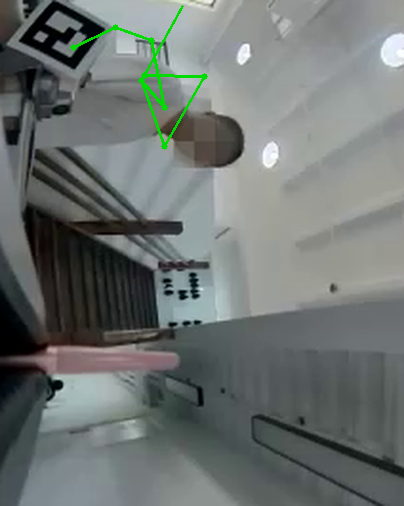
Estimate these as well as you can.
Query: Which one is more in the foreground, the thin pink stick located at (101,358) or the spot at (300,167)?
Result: the thin pink stick located at (101,358)
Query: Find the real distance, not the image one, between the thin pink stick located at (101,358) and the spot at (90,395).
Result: 20.2 feet
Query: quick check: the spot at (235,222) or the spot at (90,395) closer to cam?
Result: the spot at (90,395)
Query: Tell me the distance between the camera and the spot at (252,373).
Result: 8.0 feet
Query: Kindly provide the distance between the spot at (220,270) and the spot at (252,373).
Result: 16.8 feet
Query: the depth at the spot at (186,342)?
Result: 11.2 feet
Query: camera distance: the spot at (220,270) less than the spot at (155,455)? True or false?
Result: false
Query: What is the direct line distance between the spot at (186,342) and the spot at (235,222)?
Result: 14.6 feet
